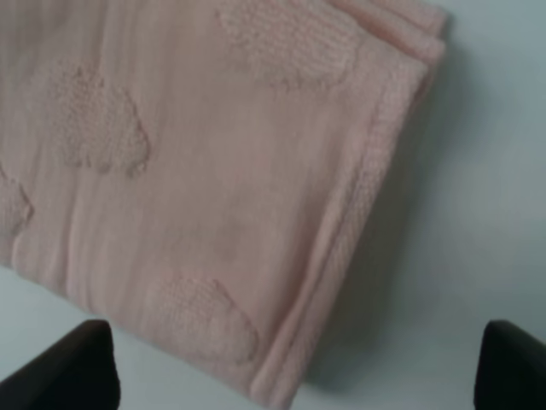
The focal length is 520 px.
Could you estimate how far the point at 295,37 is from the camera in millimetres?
128

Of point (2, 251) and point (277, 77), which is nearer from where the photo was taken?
point (277, 77)

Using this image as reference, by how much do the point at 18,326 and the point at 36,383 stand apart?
128mm

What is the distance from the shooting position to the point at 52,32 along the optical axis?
15.0 centimetres

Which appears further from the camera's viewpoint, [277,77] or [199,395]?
[199,395]

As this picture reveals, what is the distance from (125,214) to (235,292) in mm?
41

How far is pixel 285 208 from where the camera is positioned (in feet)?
0.459

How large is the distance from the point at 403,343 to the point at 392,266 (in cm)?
2.5

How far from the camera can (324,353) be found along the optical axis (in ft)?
0.548

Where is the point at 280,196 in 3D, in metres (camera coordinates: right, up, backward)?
(0.001, 0.003, -0.140)

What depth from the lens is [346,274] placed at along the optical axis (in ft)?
0.515

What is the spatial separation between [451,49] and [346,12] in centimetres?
2.8

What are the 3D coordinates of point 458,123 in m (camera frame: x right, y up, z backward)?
(0.046, 0.021, -0.133)

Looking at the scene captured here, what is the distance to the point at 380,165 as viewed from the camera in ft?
0.427

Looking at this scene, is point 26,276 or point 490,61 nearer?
point 490,61

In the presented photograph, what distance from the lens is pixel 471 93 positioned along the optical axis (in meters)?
0.130

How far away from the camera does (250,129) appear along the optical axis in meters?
0.138

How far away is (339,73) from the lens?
127mm

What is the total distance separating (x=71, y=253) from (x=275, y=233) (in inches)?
2.88

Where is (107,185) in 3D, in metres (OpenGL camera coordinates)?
(-0.051, 0.006, -0.158)

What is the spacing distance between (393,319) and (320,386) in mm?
36
